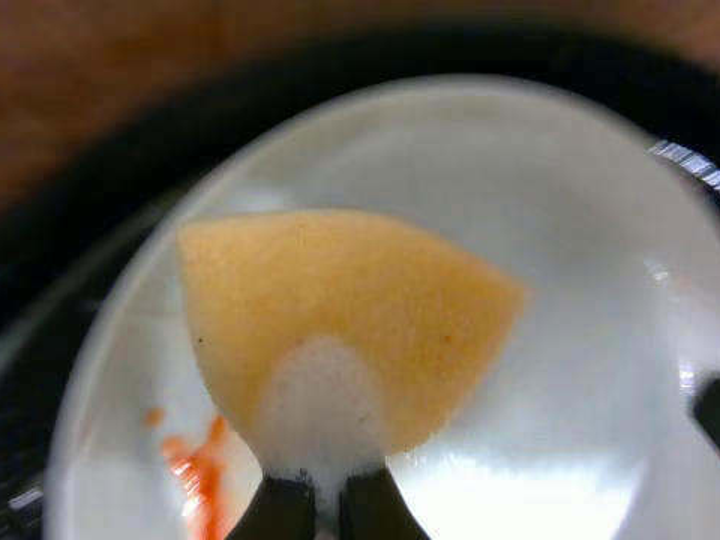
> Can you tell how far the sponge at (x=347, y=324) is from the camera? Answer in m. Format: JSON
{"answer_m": 0.091}
